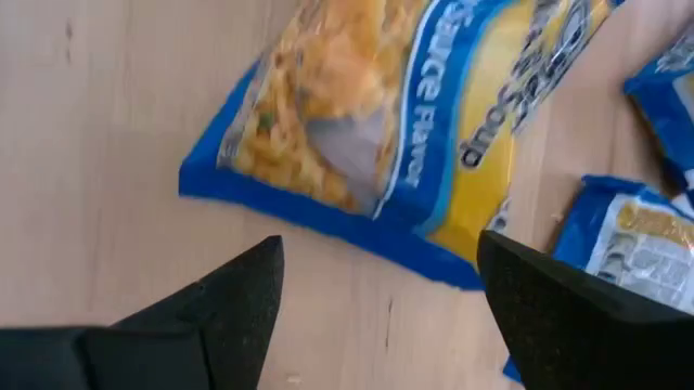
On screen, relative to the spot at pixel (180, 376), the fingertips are higher.
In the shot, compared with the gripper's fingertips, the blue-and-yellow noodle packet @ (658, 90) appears higher.
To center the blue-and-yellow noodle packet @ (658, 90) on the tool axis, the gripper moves 15.4cm right and 4.3cm up.
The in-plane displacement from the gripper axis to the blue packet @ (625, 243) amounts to 12.6cm right and 2.6cm down.
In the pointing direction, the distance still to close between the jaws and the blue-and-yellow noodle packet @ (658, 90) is 9.7cm.
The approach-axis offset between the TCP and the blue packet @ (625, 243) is 5.6cm.
